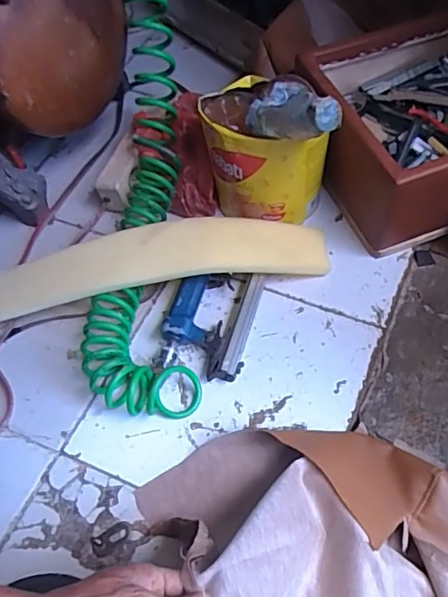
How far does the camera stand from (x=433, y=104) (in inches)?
30.53

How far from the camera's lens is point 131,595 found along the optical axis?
369 millimetres

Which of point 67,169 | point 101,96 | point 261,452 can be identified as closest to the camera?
point 261,452

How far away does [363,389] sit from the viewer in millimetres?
642

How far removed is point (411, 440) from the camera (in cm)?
60.2

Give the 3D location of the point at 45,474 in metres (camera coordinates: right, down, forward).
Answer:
(-0.199, 0.199, 0.611)

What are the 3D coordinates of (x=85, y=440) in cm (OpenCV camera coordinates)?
(-16.0, 16.6, 63.1)

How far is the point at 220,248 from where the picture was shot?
67.8cm

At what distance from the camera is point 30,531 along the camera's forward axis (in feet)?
1.894

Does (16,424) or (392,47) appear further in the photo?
(392,47)

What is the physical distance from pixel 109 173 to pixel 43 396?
321 mm

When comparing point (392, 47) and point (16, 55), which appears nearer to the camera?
point (16, 55)

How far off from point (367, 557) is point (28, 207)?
2.016 ft

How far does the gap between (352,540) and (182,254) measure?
1.234 feet

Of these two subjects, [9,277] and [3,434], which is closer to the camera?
[3,434]

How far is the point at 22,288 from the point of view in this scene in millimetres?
696

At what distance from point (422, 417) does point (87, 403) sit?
396 millimetres

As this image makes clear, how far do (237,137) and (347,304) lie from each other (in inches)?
9.70

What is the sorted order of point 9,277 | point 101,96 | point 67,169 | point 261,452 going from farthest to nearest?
point 67,169, point 101,96, point 9,277, point 261,452

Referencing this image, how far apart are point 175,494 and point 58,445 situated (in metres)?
0.152

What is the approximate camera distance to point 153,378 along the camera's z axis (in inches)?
24.42

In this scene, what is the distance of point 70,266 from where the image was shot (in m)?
0.695

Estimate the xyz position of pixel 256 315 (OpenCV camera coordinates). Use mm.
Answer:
(43, 23, 698)
